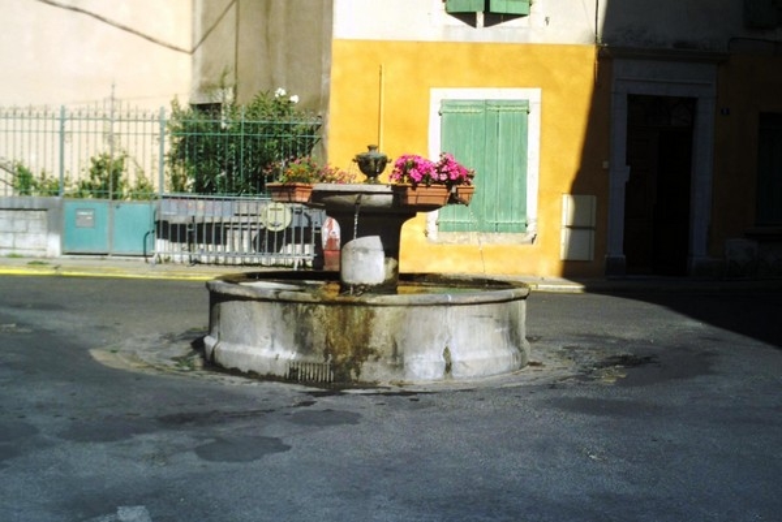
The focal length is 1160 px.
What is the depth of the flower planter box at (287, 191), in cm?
900.4
